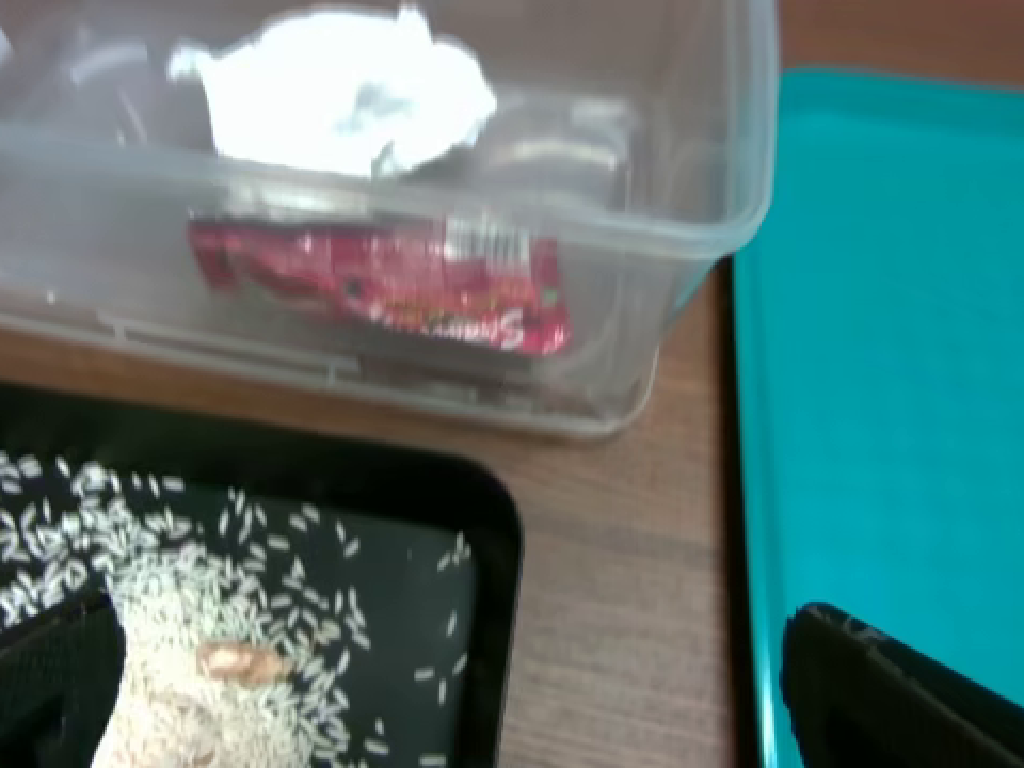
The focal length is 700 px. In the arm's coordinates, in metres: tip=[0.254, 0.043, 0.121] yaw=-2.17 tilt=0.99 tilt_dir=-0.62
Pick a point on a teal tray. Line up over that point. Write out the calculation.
Teal tray: at (935, 269)
Going straight down, the gripper lands at: (440, 718)
Gap right in the picture ≈ 0.208 m
Gap up in the picture ≈ 0.174 m
Picture right, in the arm's axes = (cos(yaw), sin(yaw)) = (cos(-2.17), sin(-2.17)) = (-0.564, -0.826)
Picture up, in the arm's axes = (-sin(yaw), cos(yaw)) = (0.826, -0.564)
Move = gap right × picture right + gap up × picture up = 0.208 × (-0.564, -0.826) + 0.174 × (0.826, -0.564) = (0.026, -0.270) m
New position = tip + move = (0.254, 0.043) + (0.026, -0.270) = (0.280, -0.227) m
Distance to move = √(0.026² + (-0.270)²) = 0.271 m
Already lined up (within 0.02 m)? 0.271 ≥ 0.02, so no
